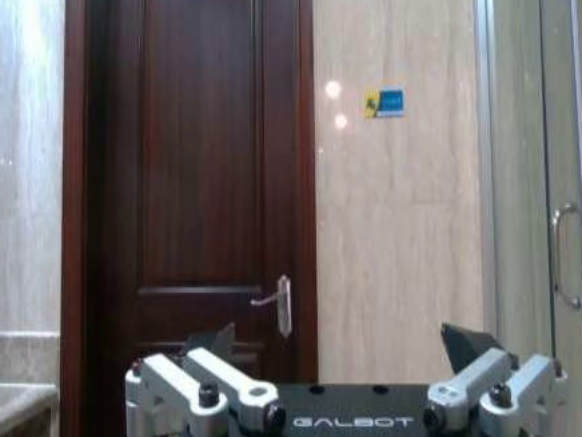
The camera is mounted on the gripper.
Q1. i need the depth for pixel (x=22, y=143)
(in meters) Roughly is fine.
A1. About 1.48 meters

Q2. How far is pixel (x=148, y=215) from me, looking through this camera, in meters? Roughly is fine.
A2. About 1.52 meters

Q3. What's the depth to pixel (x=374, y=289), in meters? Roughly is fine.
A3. About 1.31 meters

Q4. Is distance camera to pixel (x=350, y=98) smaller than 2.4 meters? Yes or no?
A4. Yes

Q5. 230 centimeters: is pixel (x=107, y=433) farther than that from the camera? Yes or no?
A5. No

